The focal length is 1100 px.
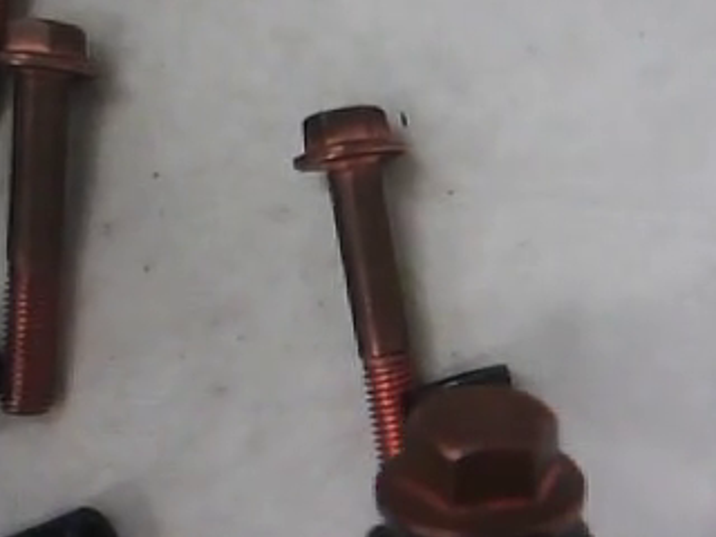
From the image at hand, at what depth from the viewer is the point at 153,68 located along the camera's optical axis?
211mm

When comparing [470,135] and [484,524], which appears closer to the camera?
[484,524]

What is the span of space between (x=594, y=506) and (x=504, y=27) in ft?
0.285

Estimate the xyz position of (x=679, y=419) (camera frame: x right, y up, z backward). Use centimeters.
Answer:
(5.6, -2.6, -18.8)

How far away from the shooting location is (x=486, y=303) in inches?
7.72

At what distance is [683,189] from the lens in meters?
0.187

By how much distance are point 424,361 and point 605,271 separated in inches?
1.44

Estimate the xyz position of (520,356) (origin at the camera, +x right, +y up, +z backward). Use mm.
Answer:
(29, -16, -195)

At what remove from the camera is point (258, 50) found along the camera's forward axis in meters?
0.206

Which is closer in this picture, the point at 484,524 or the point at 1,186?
the point at 484,524

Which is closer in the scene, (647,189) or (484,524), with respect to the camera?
(484,524)

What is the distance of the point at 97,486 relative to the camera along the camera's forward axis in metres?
0.214

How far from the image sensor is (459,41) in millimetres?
197

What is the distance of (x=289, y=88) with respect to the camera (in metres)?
0.205

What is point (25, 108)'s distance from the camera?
0.206m

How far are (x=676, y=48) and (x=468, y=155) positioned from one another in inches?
1.61

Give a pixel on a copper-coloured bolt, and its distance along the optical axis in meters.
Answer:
(479,459), 0.093 meters

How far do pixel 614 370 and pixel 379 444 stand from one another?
4.4 cm
